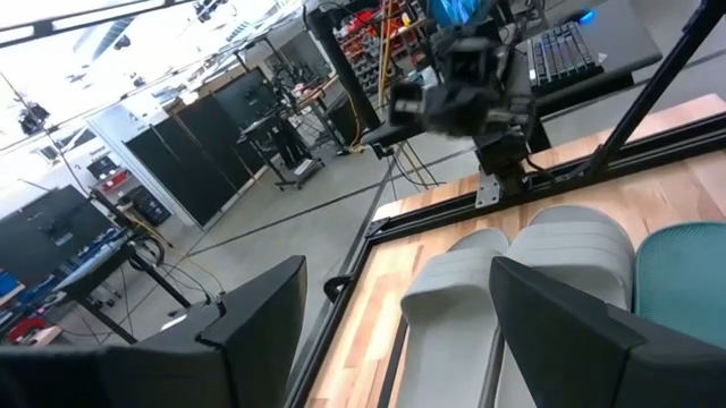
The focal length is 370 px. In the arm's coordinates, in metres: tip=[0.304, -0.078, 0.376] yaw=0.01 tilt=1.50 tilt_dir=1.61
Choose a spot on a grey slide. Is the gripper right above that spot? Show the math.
Grey slide: at (447, 307)
Spot straight below the gripper: below the image
Offset right in the image: about -0.018 m
Offset up in the image: about 0.197 m
Image right, in the arm's axes = (cos(yaw), sin(yaw)) = (cos(0.01), sin(0.01)) = (1.000, 0.010)
Image up, in the arm's axes = (-sin(yaw), cos(yaw)) = (-0.010, 1.000)
Move = offset right * image right + offset up * image up = -0.018 * (1.000, 0.010) + 0.197 * (-0.010, 1.000) = (-0.020, 0.197) m
Goal = tip + move = (0.304, -0.078) + (-0.020, 0.197) = (0.284, 0.119) m
Length of the move = sqrt((-0.020)^2 + 0.197^2) = 0.198 m
Lined up (within 0.02 m)? 0.198 >= 0.02, so no
